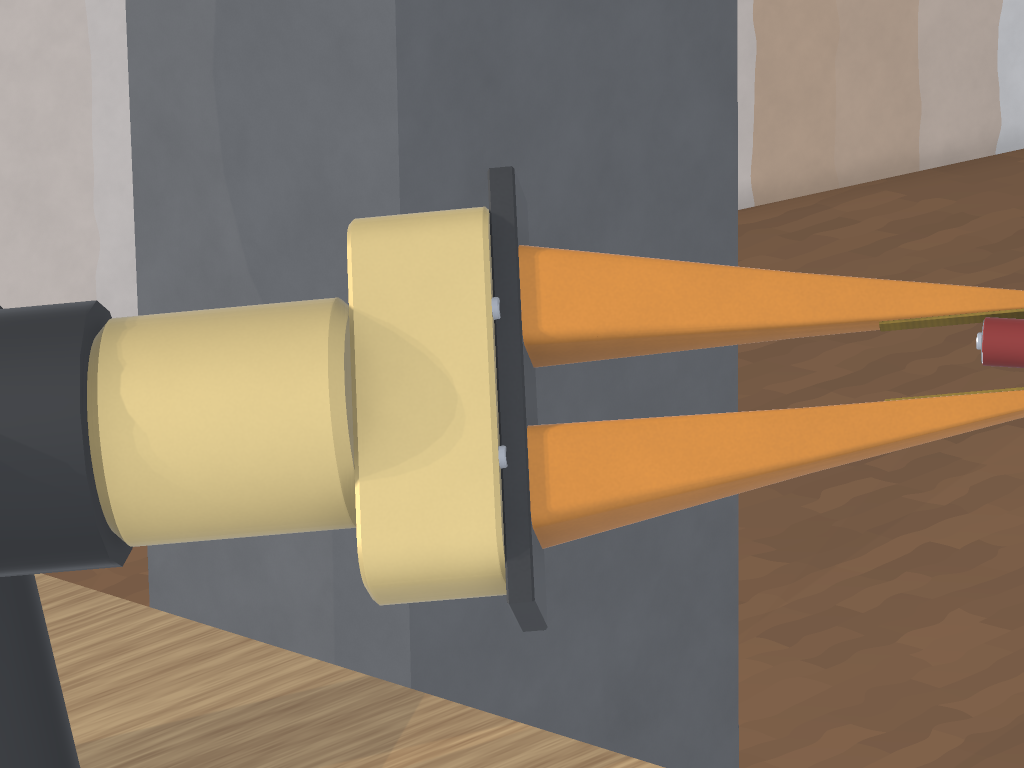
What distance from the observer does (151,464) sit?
100.5cm

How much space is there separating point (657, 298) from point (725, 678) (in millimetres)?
2077

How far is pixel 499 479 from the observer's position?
3.281ft

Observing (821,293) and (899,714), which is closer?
(821,293)

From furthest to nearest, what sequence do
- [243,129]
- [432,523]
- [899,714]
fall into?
[899,714] → [243,129] → [432,523]

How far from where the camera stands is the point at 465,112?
109.67 inches

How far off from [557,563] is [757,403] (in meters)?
2.116

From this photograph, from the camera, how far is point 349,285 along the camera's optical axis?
3.344 feet

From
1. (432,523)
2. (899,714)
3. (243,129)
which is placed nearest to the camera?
(432,523)

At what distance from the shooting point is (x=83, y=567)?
1029 millimetres

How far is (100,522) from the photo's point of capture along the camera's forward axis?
3.322ft

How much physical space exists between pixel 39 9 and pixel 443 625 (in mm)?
2382

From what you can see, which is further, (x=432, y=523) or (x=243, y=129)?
(x=243, y=129)

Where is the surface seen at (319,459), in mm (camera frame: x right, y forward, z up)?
(-41, 1001, -16)

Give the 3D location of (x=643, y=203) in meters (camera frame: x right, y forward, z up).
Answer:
(0.082, 2.925, 0.112)

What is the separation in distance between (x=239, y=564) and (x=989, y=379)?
228.3cm

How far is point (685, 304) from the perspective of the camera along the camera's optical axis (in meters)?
1.014

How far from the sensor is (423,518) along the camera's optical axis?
3.276 feet

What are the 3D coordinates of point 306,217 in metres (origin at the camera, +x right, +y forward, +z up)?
(-0.123, 2.814, 0.100)

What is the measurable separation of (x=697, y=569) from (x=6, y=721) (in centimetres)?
175.6

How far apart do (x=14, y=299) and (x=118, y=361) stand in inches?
165.58

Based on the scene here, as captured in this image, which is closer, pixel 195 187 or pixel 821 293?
pixel 821 293

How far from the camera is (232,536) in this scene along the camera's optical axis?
102.2cm
